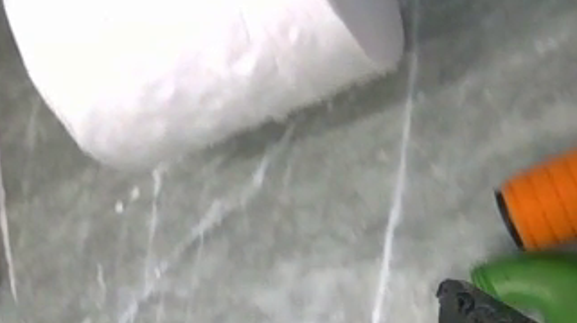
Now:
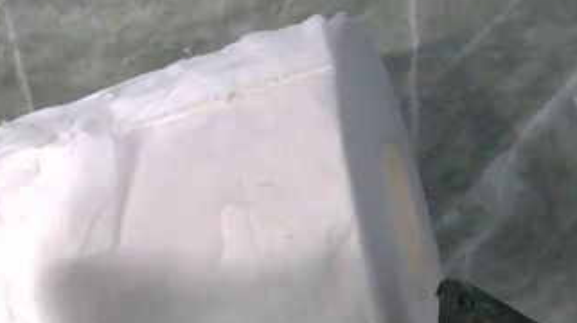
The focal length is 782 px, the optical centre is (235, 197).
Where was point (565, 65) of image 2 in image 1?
out of view
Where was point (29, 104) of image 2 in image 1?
out of view
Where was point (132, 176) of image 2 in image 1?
out of view
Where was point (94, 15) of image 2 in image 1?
out of view
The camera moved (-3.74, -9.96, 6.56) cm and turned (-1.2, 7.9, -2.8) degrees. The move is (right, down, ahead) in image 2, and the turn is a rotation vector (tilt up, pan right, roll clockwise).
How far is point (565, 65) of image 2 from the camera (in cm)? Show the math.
Match in image 1: out of view, so can't triangulate
Estimated depth ≈ 22.6 cm
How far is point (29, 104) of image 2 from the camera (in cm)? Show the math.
Match in image 1: out of view, so can't triangulate
Estimated depth ≈ 29.0 cm
